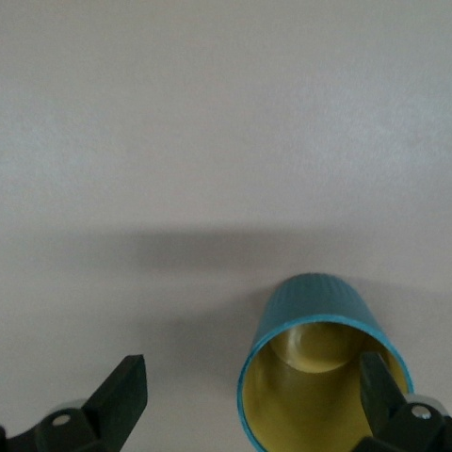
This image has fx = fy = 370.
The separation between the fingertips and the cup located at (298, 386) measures 9 centimetres.
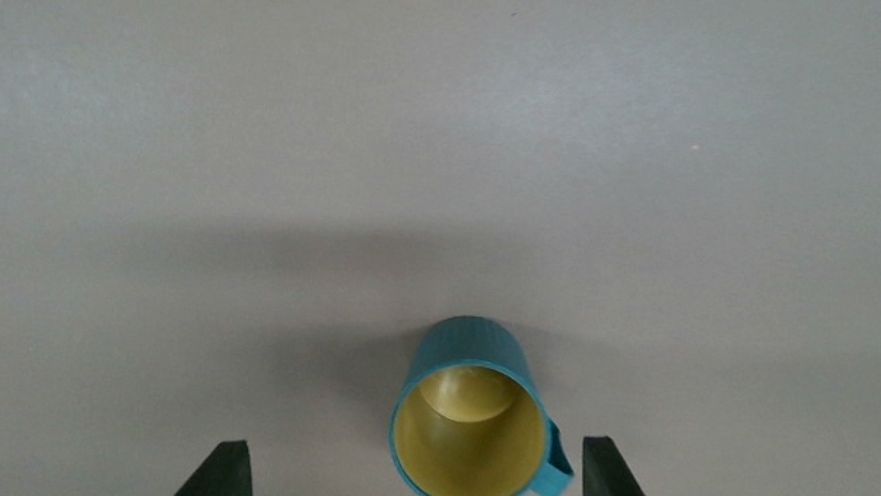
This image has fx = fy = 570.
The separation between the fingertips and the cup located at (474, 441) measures 20 centimetres.
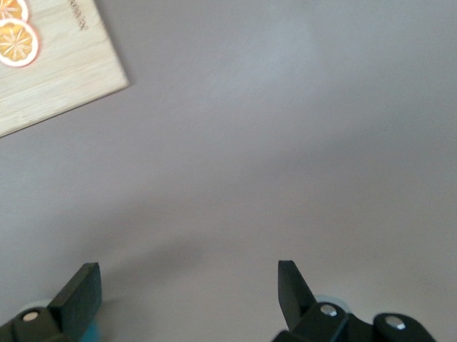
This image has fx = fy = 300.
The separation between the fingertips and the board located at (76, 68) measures 33 centimetres.
